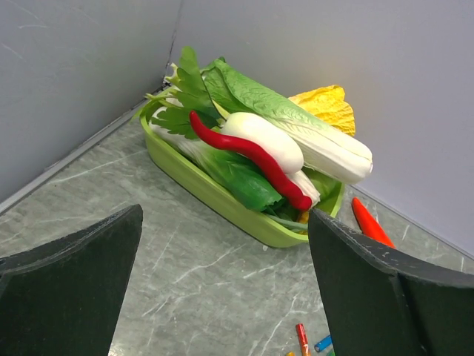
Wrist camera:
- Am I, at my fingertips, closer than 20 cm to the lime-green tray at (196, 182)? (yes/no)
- No
